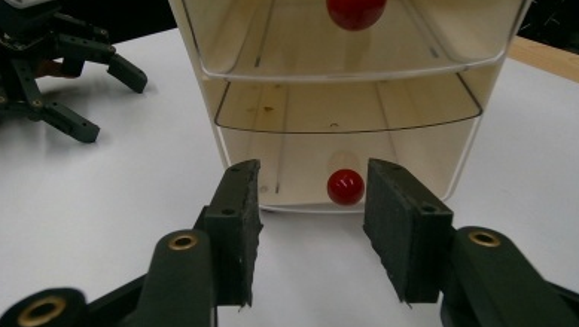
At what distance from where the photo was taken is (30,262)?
7.94 inches

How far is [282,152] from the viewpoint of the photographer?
163 millimetres

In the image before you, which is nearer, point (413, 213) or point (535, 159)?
point (413, 213)

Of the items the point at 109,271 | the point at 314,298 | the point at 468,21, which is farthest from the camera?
the point at 109,271

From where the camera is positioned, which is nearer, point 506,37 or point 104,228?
point 506,37

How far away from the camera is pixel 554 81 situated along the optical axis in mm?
297

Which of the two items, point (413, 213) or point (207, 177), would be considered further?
point (207, 177)

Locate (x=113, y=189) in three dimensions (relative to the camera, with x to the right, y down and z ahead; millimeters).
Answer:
(-133, 20, 243)

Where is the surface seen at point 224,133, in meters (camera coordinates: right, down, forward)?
(-0.032, -0.015, 0.158)

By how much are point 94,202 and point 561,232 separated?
0.305 m

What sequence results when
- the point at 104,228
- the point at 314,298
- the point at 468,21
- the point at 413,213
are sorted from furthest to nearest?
the point at 104,228 → the point at 314,298 → the point at 468,21 → the point at 413,213

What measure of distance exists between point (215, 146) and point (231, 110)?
0.416ft

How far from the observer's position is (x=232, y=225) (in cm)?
7.2

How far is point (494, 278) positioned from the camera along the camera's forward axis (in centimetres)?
5.7

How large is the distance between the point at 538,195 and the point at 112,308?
243mm

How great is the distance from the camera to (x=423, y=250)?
0.073m

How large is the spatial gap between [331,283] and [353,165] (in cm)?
6.7

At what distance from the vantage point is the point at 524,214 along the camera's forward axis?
0.199 metres

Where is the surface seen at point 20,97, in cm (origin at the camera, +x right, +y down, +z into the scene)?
(-22.0, -5.4, 25.9)

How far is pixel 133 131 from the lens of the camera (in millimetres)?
295

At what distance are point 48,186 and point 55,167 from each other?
0.024m

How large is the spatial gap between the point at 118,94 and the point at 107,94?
0.49 inches

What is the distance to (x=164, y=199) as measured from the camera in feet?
0.760
